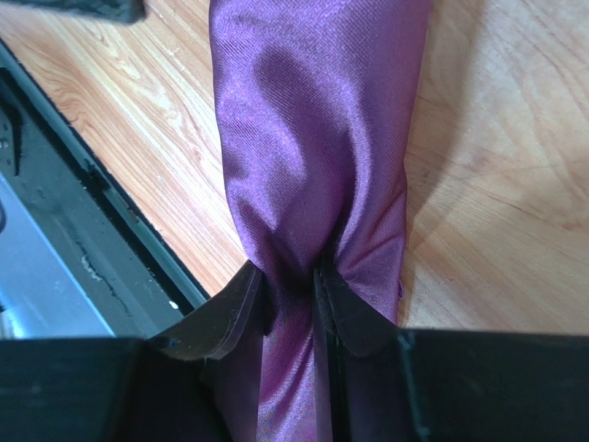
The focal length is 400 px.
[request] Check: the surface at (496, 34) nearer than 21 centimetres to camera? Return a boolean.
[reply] True
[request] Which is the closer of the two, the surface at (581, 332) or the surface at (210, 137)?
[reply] Looking at the surface at (581, 332) and the surface at (210, 137), what sits nearer the lens is the surface at (581, 332).
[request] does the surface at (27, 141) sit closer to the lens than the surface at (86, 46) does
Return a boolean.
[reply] False
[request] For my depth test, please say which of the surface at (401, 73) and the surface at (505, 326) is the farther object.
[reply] Between the surface at (401, 73) and the surface at (505, 326), the more distant from the lens is the surface at (505, 326).
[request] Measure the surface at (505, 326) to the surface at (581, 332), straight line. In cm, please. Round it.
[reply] Taking depth into account, the surface at (505, 326) and the surface at (581, 332) are 2 centimetres apart.
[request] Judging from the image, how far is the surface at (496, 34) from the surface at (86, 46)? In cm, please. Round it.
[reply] The segment joining the surface at (496, 34) and the surface at (86, 46) has a length of 21 centimetres.
